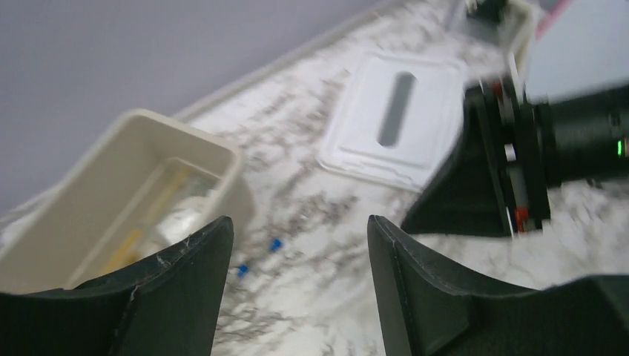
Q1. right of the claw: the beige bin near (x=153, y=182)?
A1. no

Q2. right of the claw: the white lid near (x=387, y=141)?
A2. yes

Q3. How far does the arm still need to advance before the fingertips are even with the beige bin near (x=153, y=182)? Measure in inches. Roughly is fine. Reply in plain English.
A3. Measured along the approach axis, the fingertips are short of the beige bin near (x=153, y=182) by 10 inches.

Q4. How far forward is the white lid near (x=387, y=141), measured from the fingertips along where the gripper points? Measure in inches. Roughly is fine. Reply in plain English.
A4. Along the gripper's pointing direction, the white lid near (x=387, y=141) lies ahead of the fingertips by 12 inches.

